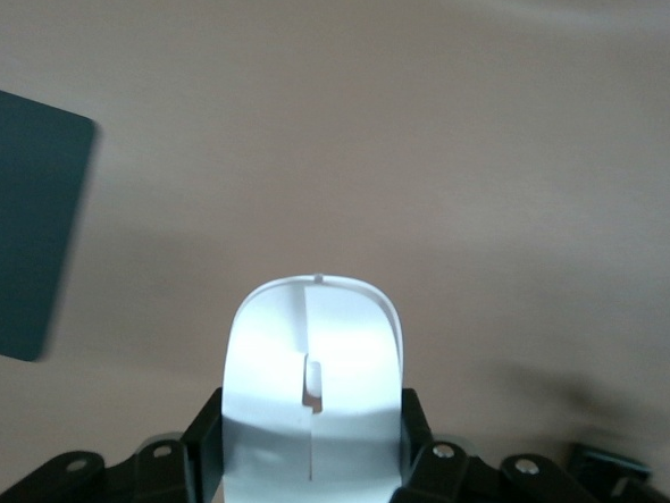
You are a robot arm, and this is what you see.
Prompt: Give the depth of the surface at (56, 301) relative to the camera.
Response: 364 millimeters.

Prompt: Ranking the white mouse at pixel (313, 402) and the surface at (55, 68) by distance from the camera, which comes out farther?
Response: The surface at (55, 68).

Prompt: If I'm looking through this camera, how far away is the surface at (524, 441)?
Response: 403 millimeters.

Prompt: does the camera sit more than 200 millimeters from the surface at (250, 124)
Reply YES or NO.
Response: YES.

Prompt: Find out if the surface at (136, 374) is farther than 200 millimeters from the camera
Reply YES or NO.
Response: YES.

